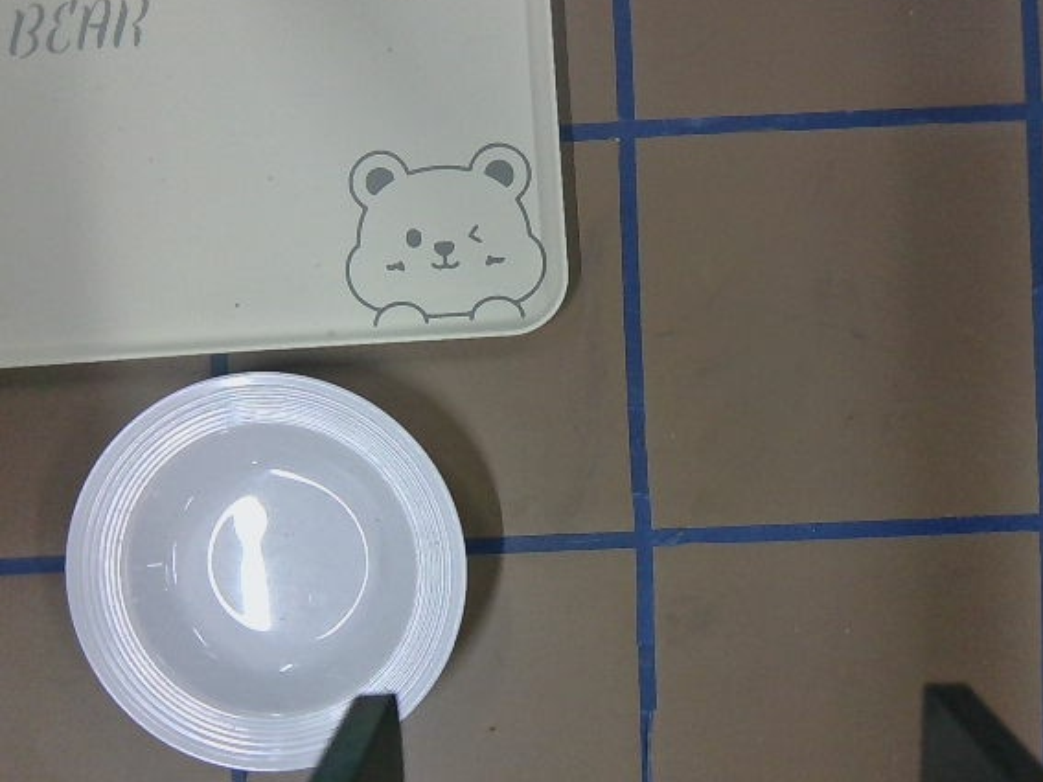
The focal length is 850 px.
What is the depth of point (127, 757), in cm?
50.7
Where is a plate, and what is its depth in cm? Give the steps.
Position in the image: (269, 569)
Opposite edges: (88, 661), (440, 475)
Apparent size = √((440 - 88)² + (661 - 475)²) = 398 px
True size ≈ 22.2 cm
Depth = focal length × true size / apparent size = 850 × 22.2 / 398 = 47.4 cm
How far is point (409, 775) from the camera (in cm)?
50.7
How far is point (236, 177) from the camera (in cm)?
49.2
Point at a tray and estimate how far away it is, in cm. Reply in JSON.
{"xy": [241, 181], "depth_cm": 49.2}
